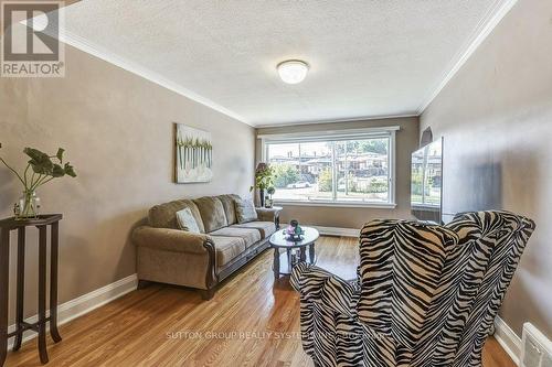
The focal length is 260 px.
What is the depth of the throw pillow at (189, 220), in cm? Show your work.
Opposite edges: (186, 207), (197, 233)
Physical size ≈ 31.9 cm
Size in the image = √((197 - 186)² + (233 - 207)²) = 28 px
Distance = focal length × physical size / size in the image = 260 × 31.9 / 28 = 296.2 cm
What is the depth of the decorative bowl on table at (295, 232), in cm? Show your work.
Opposite edges: (294, 219), (294, 242)
Physical size ≈ 27.3 cm
Size in the image = 242 - 219 = 23 px
Distance = focal length × physical size / size in the image = 260 × 27.3 / 23 = 308.6 cm
